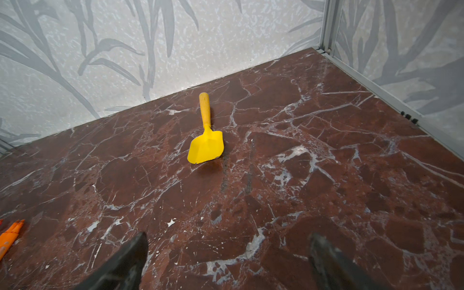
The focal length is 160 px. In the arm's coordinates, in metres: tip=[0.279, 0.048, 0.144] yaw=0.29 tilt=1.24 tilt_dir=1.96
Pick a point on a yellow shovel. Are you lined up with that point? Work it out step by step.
Yellow shovel: pixel (206, 145)
Where the gripper would land if lowered straight down: (257, 275)
Offset right in the image ~ -0.068 m
Offset up in the image ~ 0.195 m
Image right, in the arm's axes = (cos(yaw), sin(yaw)) = (cos(0.29), sin(0.29)) = (0.958, 0.286)
Image up, in the arm's axes = (-sin(yaw), cos(yaw)) = (-0.286, 0.958)
Move = offset right * image right + offset up * image up = -0.068 * (0.958, 0.286) + 0.195 * (-0.286, 0.958) = (-0.121, 0.167) m
New position = tip + move = (0.279, 0.048) + (-0.121, 0.167) = (0.158, 0.215) m
Distance to move = sqrt((-0.121)**2 + 0.167**2) = 0.206 m
Lined up (within 0.02 m)? 0.206 >= 0.02, so no
